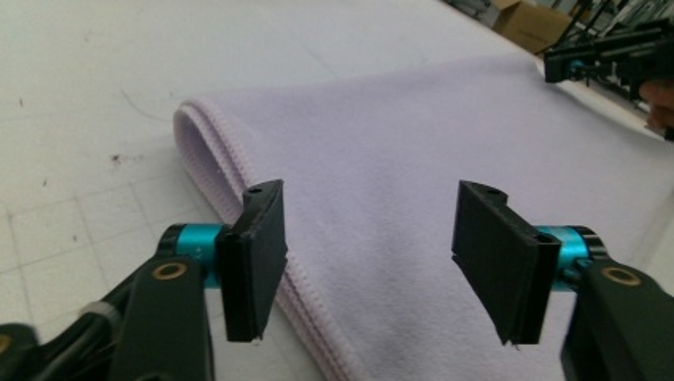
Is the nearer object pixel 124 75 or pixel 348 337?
pixel 348 337

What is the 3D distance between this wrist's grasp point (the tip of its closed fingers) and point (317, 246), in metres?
0.023

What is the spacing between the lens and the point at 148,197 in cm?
14.6

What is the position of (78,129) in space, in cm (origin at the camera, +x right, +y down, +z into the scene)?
(-12.2, -2.9, 16.1)

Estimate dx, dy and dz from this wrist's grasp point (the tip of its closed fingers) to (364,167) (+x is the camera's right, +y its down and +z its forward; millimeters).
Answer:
(4, -19, 61)

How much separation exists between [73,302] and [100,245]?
0.022 m

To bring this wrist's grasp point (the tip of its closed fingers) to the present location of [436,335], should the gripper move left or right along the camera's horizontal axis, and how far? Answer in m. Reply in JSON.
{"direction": "right", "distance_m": 0.022}

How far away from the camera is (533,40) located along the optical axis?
8.010 ft

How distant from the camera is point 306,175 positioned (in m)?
0.155

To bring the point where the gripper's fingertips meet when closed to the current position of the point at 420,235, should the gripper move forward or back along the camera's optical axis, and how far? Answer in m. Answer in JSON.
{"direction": "forward", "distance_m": 0.041}

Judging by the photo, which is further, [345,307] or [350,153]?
[350,153]

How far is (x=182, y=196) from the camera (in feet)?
0.495

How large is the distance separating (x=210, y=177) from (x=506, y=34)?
2883 mm

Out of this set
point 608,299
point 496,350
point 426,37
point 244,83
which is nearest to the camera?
point 608,299

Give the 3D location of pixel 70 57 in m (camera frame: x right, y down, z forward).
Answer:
(-0.152, -0.076, 0.195)

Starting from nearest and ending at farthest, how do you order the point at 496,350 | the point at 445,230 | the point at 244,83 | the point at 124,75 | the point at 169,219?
the point at 496,350
the point at 169,219
the point at 445,230
the point at 124,75
the point at 244,83

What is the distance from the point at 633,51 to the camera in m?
0.299

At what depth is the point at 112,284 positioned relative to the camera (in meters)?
0.118

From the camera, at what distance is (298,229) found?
0.124m

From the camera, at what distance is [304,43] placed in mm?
292

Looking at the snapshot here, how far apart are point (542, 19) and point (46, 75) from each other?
2907 millimetres

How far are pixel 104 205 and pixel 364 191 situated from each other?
0.110 meters

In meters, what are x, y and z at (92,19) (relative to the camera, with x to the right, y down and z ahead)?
(-0.164, -0.114, 0.229)

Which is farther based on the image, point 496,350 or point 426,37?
point 426,37

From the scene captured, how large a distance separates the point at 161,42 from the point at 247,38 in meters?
0.065

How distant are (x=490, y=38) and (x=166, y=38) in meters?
0.414

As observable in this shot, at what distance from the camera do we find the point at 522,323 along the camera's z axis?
0.070 meters
